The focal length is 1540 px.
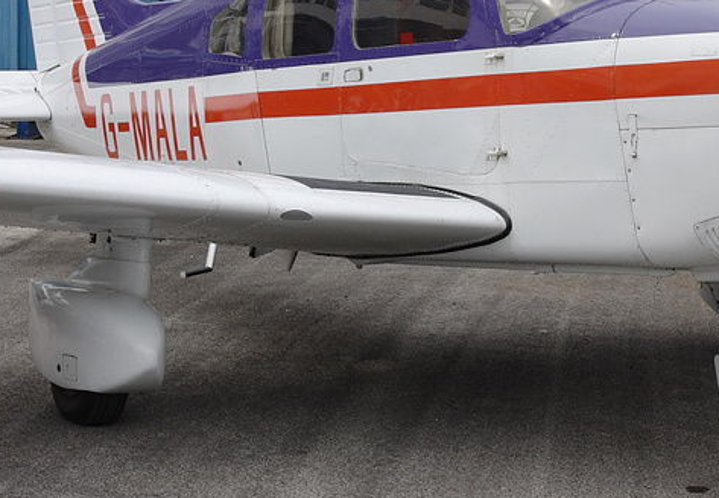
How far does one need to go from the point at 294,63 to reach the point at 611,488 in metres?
2.13

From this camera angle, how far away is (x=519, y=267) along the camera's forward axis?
5.52 metres

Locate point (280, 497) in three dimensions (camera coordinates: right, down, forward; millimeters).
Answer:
(-249, 786, 4958)

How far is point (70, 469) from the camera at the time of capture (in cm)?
527

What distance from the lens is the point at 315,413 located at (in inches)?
233

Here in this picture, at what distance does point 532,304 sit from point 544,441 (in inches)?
96.9

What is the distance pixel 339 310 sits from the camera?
25.4 ft

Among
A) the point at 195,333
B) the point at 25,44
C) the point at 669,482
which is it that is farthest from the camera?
the point at 25,44

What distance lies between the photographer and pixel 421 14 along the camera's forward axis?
5.55 meters

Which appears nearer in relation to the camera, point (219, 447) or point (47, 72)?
point (219, 447)

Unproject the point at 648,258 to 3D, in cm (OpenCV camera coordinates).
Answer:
(95, 3, 504)

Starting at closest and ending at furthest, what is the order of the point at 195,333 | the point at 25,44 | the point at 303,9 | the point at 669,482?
the point at 669,482 < the point at 303,9 < the point at 195,333 < the point at 25,44

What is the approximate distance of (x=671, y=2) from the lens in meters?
4.95

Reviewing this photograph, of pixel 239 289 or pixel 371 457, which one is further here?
pixel 239 289

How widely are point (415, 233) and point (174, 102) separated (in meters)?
1.91

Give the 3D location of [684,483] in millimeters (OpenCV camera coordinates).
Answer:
(1063, 765, 5041)

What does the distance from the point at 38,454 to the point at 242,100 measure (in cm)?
170

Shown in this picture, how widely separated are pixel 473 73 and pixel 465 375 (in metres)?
1.61

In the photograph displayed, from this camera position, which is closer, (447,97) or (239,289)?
(447,97)

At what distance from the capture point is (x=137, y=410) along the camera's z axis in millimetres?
6005

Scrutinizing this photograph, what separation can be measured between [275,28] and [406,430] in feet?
5.59

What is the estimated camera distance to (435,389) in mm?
6256

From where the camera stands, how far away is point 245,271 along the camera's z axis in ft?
29.0
